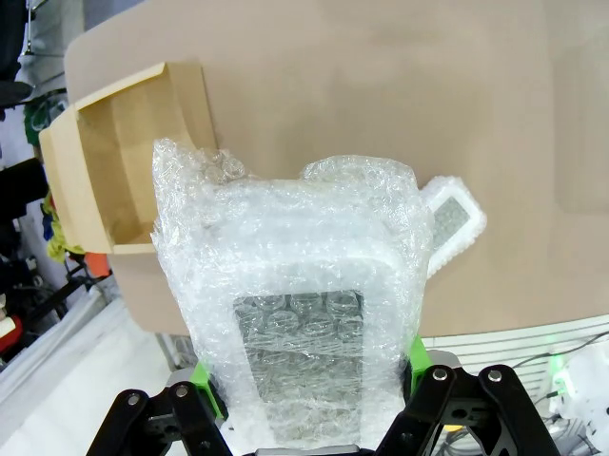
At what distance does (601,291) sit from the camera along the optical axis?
0.43 metres

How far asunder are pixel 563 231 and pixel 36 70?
97.21 inches

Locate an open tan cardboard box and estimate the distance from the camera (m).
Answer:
[125, 166], 0.517 m

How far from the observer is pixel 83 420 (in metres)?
1.18

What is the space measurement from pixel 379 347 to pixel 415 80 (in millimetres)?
380

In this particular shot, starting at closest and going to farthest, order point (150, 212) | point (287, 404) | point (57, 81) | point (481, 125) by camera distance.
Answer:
point (287, 404) < point (481, 125) < point (150, 212) < point (57, 81)

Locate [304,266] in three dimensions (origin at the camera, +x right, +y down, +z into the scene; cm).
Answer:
(-0.1, 0.9, 9.6)

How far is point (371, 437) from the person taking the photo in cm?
13.7

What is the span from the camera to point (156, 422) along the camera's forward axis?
95mm

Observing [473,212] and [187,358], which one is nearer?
[473,212]

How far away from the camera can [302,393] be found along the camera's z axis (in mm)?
122

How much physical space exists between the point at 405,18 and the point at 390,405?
42.3 centimetres

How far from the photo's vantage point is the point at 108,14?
1270mm

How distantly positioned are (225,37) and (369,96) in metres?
0.21

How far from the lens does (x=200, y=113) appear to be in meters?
0.43

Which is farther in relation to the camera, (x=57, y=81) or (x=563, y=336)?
(x=57, y=81)

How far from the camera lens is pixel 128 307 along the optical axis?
2.117 feet

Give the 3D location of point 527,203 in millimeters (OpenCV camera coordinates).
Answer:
(308, -42, 416)
